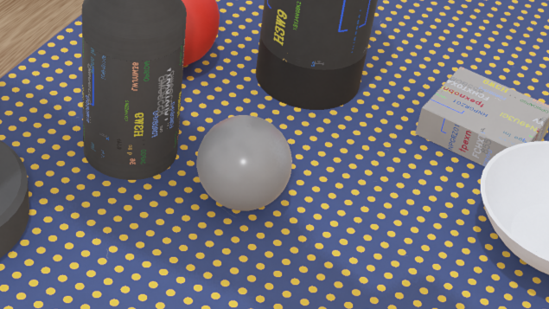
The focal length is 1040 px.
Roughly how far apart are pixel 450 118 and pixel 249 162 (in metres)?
0.190

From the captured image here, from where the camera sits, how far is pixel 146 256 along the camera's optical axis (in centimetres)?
69.5

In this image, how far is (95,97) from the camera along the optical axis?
71.1cm

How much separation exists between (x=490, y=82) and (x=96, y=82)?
32.9cm

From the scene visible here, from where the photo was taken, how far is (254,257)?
2.314 feet

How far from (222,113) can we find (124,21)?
170 millimetres

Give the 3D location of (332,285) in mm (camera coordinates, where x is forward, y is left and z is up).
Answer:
(694, -39, -87)

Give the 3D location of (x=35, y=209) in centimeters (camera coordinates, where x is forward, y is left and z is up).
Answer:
(71.6, 16.5, -3.8)

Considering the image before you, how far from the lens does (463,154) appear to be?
0.811 metres

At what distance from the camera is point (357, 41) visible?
2.649 feet

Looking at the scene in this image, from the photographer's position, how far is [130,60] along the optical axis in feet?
2.235

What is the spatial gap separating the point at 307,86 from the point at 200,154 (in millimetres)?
143

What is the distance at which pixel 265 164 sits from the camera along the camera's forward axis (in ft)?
2.288

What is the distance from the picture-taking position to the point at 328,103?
836 mm
